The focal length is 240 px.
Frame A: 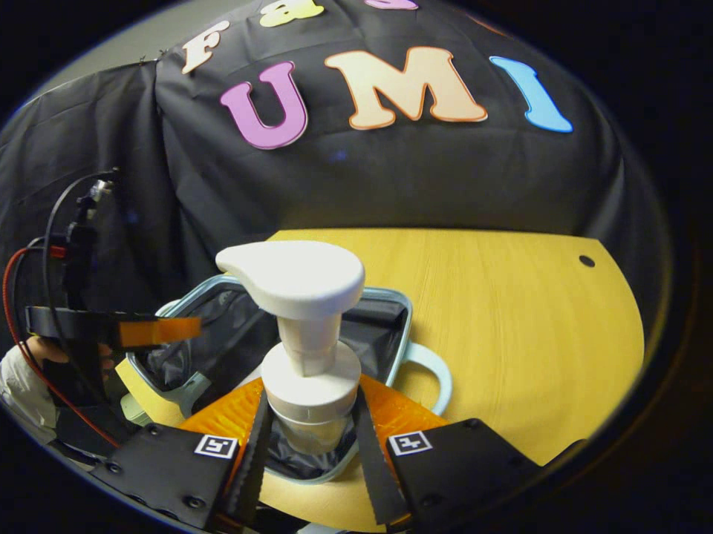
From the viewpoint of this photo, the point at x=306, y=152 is 0.579 m away.
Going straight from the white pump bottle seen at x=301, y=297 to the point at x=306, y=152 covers 0.646 m.
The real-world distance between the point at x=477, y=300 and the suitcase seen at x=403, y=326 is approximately 0.184 m.
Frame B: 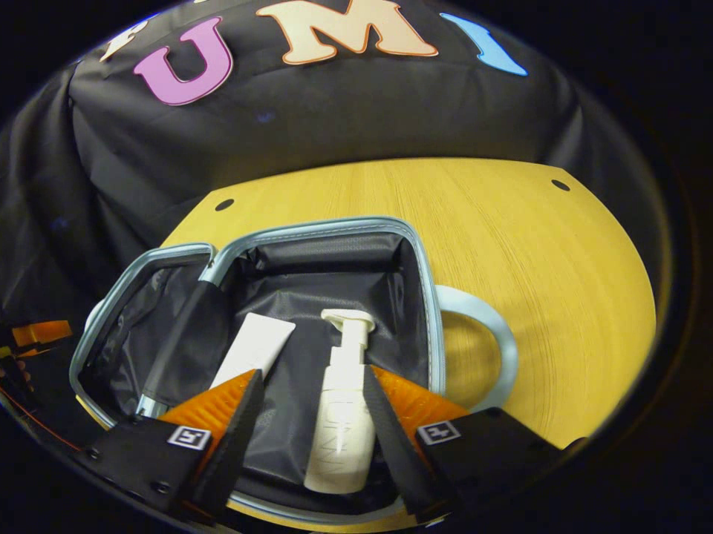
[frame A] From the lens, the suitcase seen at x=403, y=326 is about 0.309 m away.
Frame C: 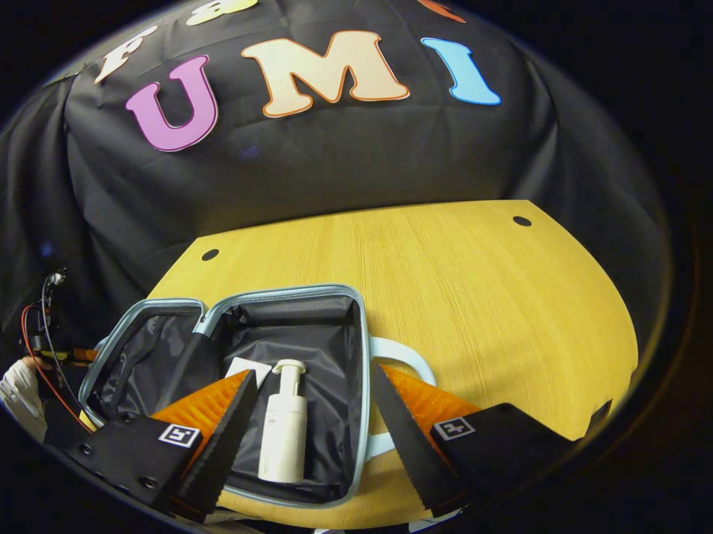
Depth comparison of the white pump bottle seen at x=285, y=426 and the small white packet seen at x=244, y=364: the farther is the small white packet.
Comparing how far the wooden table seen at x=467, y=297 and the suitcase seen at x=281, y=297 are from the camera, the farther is the wooden table.
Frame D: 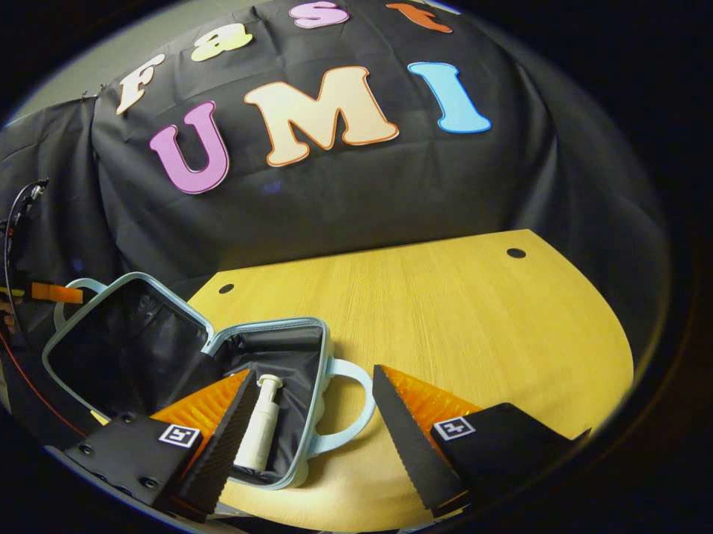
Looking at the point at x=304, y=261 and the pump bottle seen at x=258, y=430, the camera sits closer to the pump bottle seen at x=258, y=430.
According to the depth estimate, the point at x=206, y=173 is 0.527 m from the camera.
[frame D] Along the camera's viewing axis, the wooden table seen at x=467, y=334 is 0.379 m out.
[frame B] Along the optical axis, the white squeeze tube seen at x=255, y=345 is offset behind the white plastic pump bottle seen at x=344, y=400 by 0.093 m.
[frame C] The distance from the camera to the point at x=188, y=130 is 0.373 m.
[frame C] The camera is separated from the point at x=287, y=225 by 0.619 m.
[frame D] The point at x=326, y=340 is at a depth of 0.335 m.
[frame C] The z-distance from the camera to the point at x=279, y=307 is 0.322 m.
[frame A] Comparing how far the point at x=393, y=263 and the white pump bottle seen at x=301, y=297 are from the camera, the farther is the point at x=393, y=263.
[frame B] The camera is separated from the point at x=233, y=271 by 0.260 m.
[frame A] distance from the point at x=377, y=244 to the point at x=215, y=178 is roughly 0.636 m
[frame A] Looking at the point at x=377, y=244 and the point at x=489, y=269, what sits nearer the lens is the point at x=489, y=269.
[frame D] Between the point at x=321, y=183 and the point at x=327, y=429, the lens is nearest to the point at x=327, y=429.
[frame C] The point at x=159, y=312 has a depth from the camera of 0.330 m.
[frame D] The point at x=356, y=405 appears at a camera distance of 0.296 m.
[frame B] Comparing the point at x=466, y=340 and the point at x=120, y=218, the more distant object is the point at x=120, y=218.
